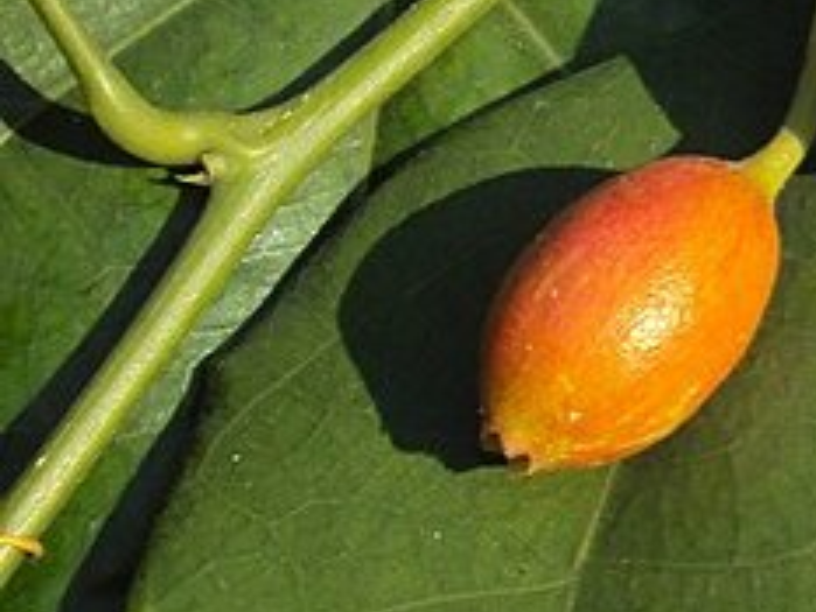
> At what distance from the camera does the red seed pod at (628, 312) appear?
26.0 cm.
> For a two-finger grasp, how wide is the red seed pod at (628, 312)?
1.3 cm.
> The red seed pod at (628, 312), length end to end?
2.0 cm.
